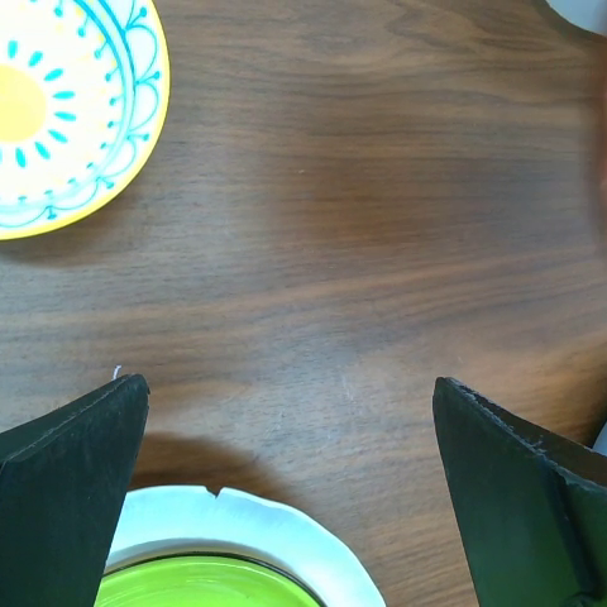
In a per-half count of items, which half's total, right or left, does the patterned bowl at (37, 98) add to? Answer: left
To push the patterned bowl at (37, 98) off the farther of the photo's left and right edges, which side of it do I poke, left or right? Answer: left
If the lime green plate at (197, 581) were shoved to the left across the picture, would it head toward the edge or the middle? Answer: the edge
